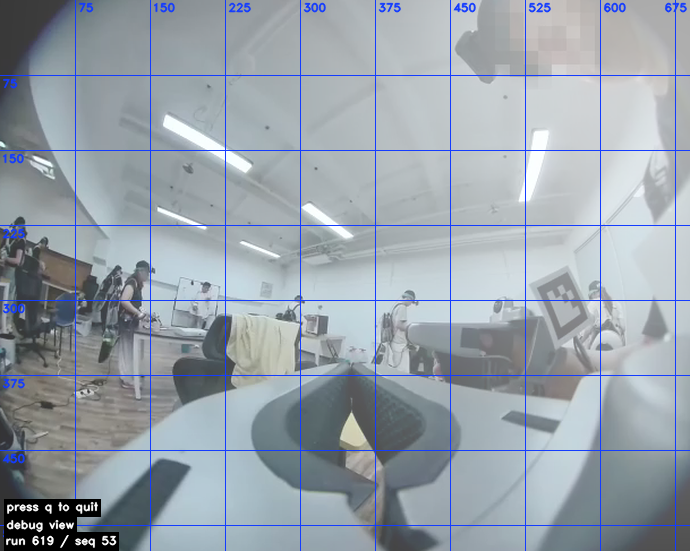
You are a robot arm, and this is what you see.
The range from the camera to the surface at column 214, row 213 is 13 feet.
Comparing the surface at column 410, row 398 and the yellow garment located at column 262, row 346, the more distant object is the yellow garment located at column 262, row 346.
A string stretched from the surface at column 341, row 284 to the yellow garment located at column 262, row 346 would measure 14 feet.
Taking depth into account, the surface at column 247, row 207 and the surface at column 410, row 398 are 16 feet apart.
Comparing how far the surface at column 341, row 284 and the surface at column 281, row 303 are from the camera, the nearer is the surface at column 341, row 284.
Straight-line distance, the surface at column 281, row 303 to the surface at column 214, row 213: 13 feet.
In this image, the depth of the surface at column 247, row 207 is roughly 13 feet.
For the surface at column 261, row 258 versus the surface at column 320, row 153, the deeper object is the surface at column 261, row 258.
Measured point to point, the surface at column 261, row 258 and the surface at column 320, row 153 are 15 feet apart.
